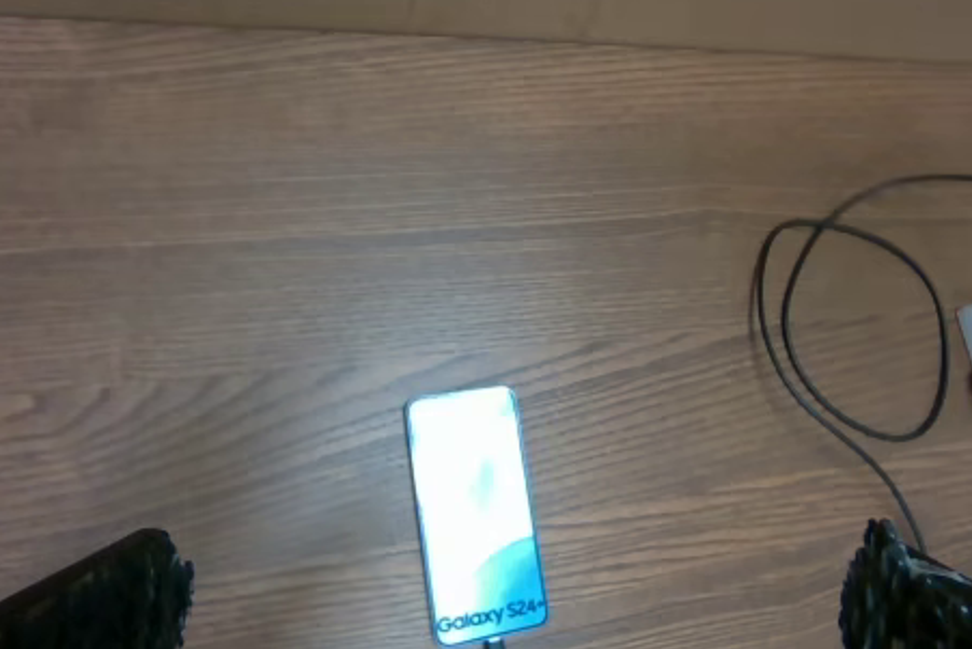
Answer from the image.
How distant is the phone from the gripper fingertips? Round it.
38 centimetres.
